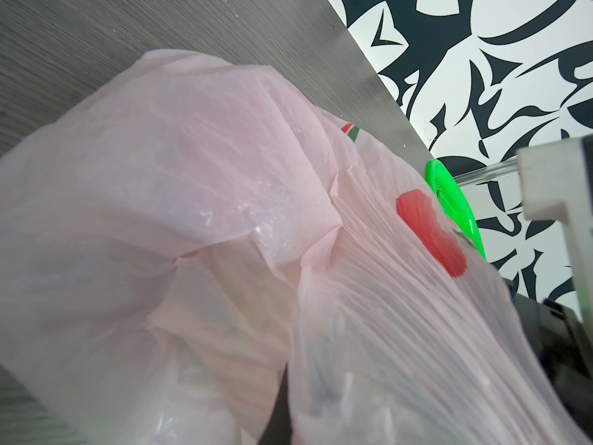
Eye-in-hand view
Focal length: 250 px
> is the surface at (541, 184) nearer to camera compared to the surface at (529, 85)
yes
> What is the distance between the camera and the surface at (532, 181)? A rough figure will do.
11 cm
> Camera distance of the surface at (563, 56)? A rough figure will do.
50 cm
> For this image, determine the depth of the surface at (101, 40). A rough figure will do.
16 cm
> Distance from the surface at (532, 181) to the surface at (521, 265)? A rough figure will do.
82 cm
